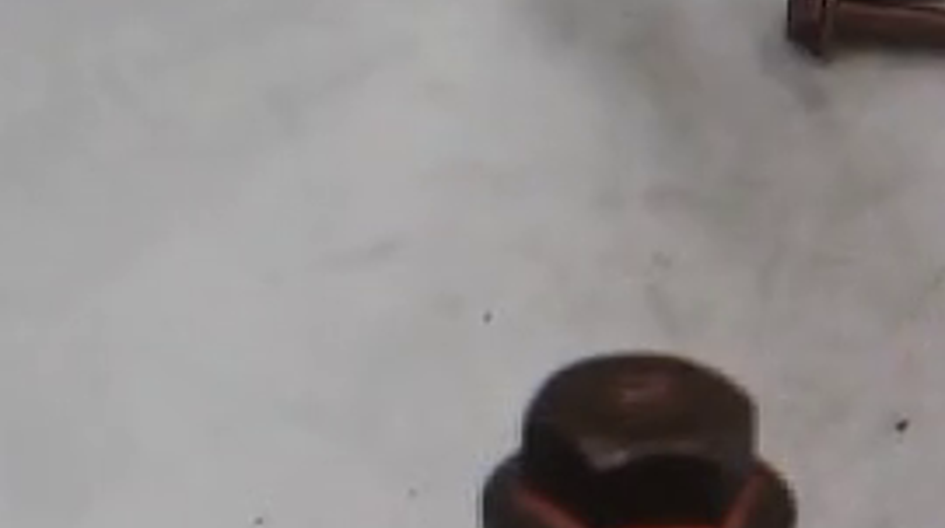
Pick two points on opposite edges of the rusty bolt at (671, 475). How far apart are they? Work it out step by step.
Actual size ≈ 1.8 cm
Edge pixels: (495, 475), (778, 475)
Apparent size = 778 - 495 = 283 px
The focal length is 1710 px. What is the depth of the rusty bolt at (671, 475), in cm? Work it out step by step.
Distance = focal length × actual size / apparent size = 1710 × 1.8 / 283 = 10.9 cm
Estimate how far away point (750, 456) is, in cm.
10.5
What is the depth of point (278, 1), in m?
0.429
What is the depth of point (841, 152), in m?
0.417
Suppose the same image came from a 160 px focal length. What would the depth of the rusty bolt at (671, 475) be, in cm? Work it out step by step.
Distance = focal length × actual size / apparent size = 160 × 1.8 / 283 = 1.0 cm
